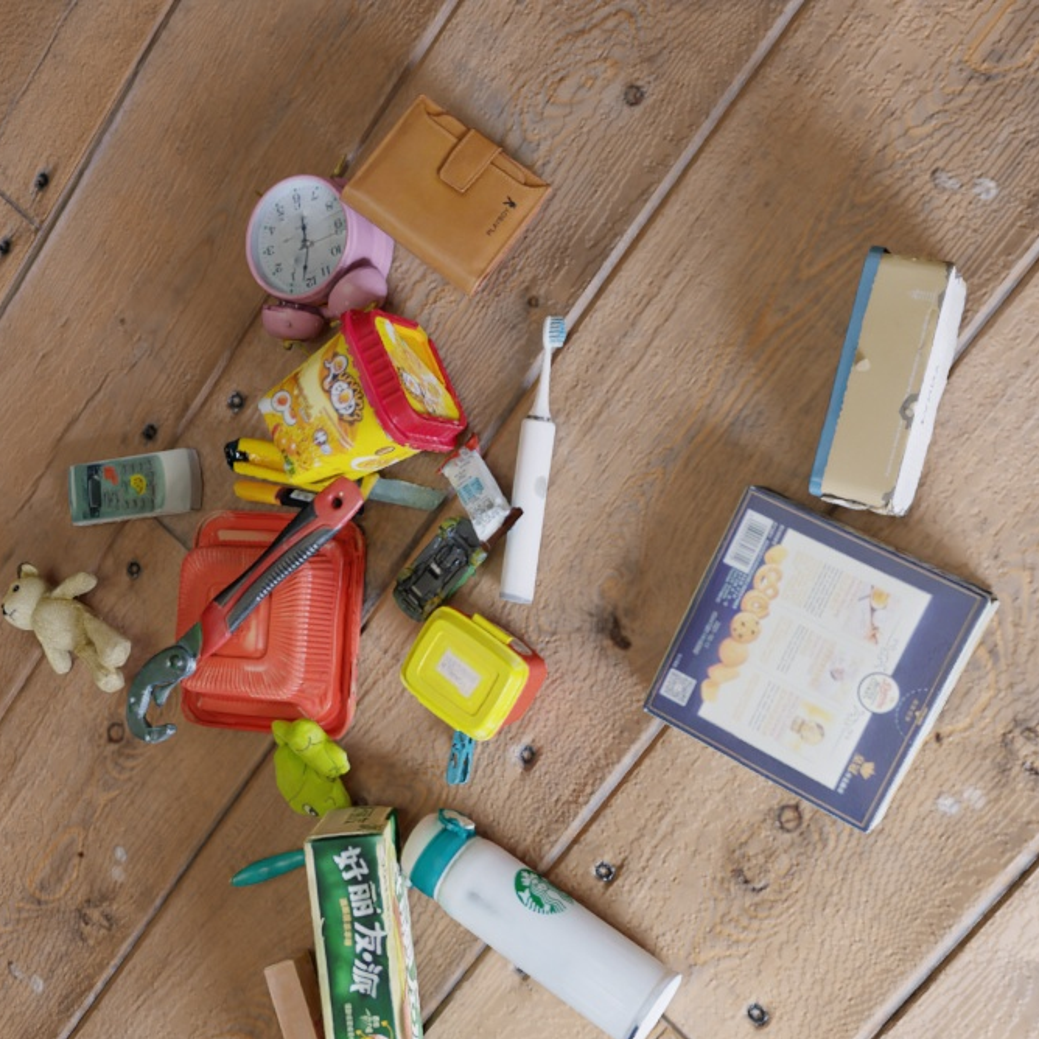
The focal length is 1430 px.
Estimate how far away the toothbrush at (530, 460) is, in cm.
109.5
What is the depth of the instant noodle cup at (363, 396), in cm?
111.3
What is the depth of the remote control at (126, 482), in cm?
126.5
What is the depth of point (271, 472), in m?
1.172
